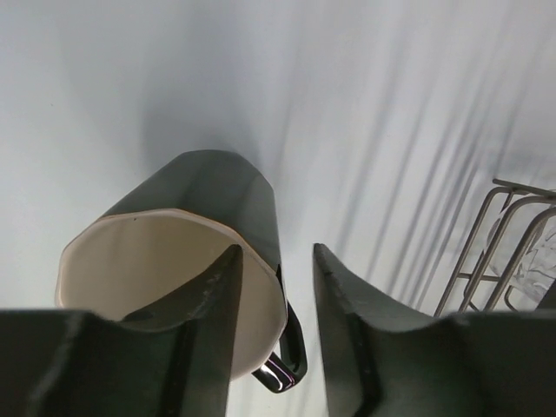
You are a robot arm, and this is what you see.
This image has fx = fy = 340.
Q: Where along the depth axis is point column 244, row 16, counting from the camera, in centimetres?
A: 17.7 centimetres.
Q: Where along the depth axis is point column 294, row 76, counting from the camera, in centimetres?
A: 19.0 centimetres.
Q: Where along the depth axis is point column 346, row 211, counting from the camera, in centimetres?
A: 22.5 centimetres.
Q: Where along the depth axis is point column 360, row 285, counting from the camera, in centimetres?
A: 9.5 centimetres.
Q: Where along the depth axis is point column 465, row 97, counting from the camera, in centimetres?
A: 19.4 centimetres.
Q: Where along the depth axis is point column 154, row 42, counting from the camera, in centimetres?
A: 18.3 centimetres.
